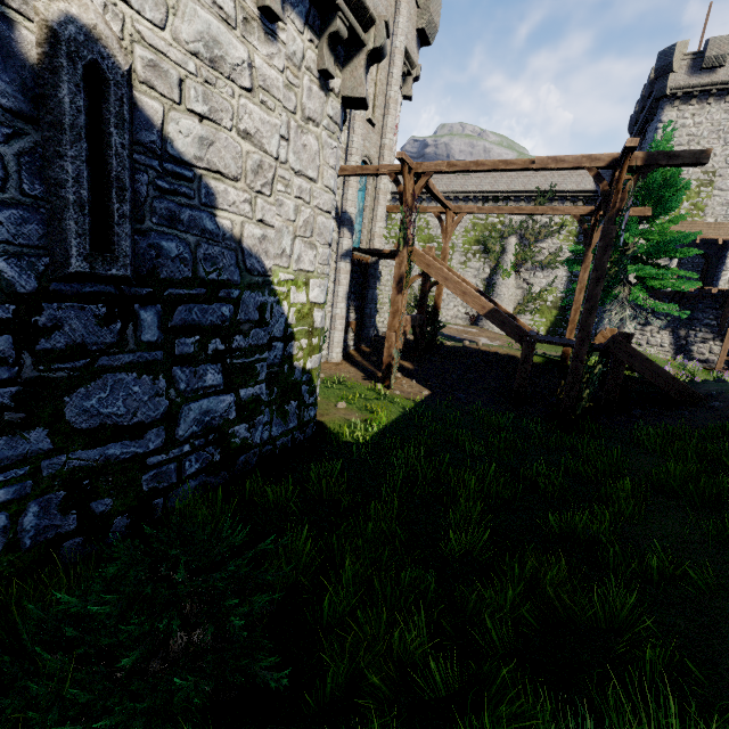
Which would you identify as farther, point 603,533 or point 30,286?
point 603,533

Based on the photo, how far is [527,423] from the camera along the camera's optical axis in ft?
37.0

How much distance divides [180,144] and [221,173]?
66 centimetres

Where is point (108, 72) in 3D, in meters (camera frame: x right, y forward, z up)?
(-2.52, 3.59, 2.87)

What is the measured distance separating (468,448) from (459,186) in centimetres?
3605

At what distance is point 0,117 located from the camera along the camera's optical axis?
307 centimetres

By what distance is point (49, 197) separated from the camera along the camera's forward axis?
3443mm

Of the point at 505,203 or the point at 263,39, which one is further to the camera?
the point at 505,203

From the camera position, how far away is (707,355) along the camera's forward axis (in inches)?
1115

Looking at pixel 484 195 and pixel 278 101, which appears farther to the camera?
pixel 484 195

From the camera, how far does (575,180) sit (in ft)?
109

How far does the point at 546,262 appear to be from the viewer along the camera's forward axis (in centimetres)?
3519

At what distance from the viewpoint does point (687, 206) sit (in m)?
28.2

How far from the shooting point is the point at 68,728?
98.8 inches

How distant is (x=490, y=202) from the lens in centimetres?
3688

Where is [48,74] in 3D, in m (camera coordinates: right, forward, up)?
(-2.82, 3.25, 2.58)

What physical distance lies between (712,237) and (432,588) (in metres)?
36.3

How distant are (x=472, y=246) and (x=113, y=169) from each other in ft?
127

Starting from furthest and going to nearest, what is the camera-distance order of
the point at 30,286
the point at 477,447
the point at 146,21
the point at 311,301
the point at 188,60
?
the point at 477,447
the point at 311,301
the point at 188,60
the point at 146,21
the point at 30,286

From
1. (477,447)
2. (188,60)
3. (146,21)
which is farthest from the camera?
(477,447)

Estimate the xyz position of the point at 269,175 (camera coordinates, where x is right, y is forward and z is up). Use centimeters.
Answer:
(-154, 591, 305)

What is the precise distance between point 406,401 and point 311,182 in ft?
24.6

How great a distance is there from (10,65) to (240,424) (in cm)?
495
